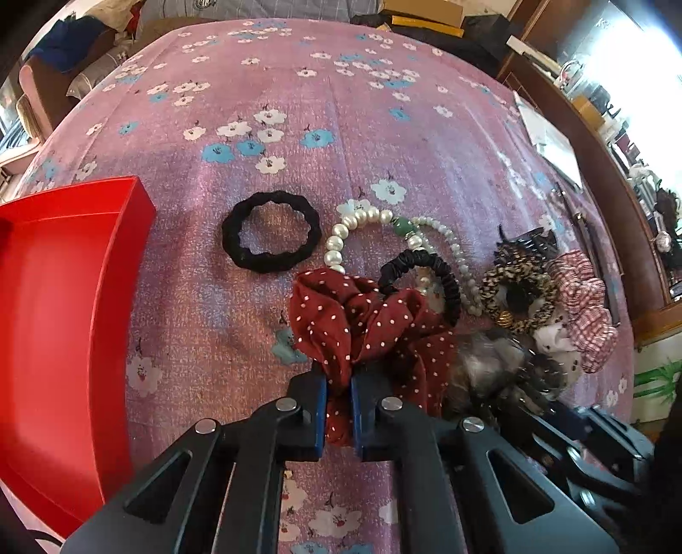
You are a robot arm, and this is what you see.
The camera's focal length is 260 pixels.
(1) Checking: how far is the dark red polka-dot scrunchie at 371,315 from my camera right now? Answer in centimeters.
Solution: The camera is separated from the dark red polka-dot scrunchie at 371,315 by 10.6 cm.
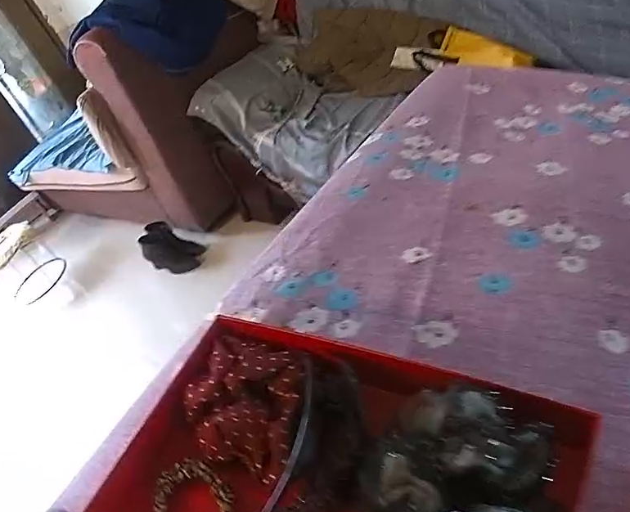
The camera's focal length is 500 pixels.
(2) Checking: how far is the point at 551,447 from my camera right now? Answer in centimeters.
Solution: The camera is separated from the point at 551,447 by 19.1 cm.
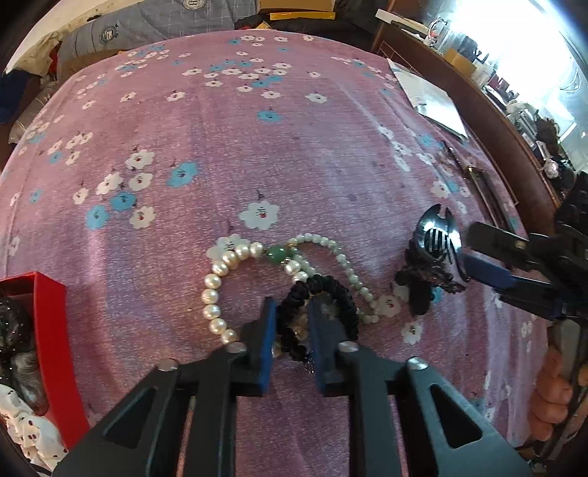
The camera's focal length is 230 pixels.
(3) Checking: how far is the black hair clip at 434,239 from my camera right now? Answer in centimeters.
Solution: The camera is separated from the black hair clip at 434,239 by 14.2 cm.
